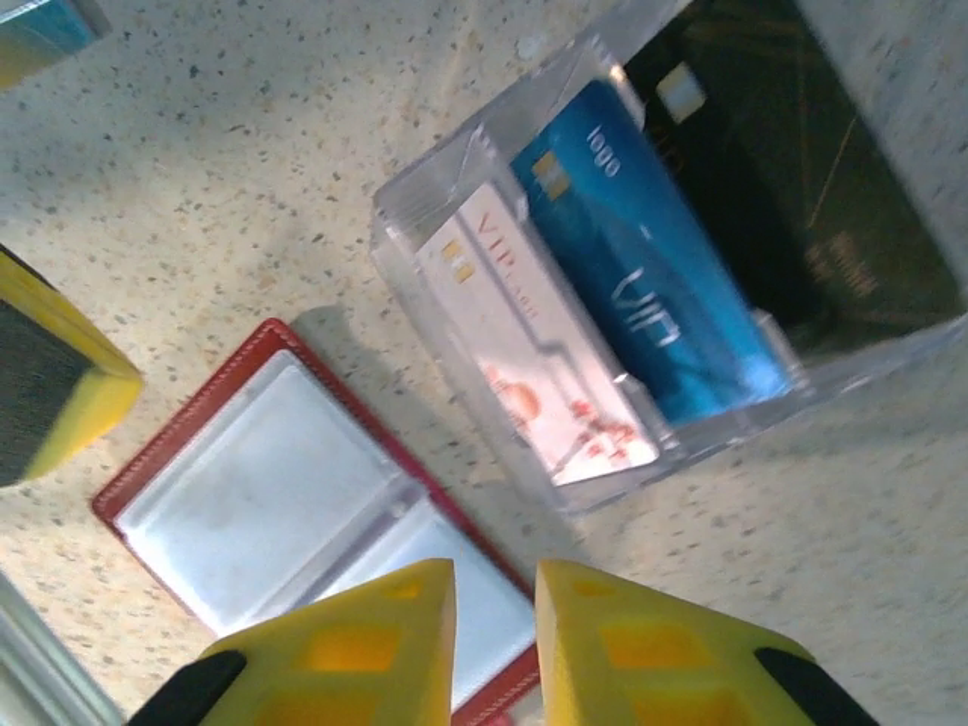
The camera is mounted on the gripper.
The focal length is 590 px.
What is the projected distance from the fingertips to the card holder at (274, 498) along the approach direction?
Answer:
approximately 3.8 in
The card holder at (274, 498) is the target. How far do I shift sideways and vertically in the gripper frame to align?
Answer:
3.0 in left, 2.3 in down
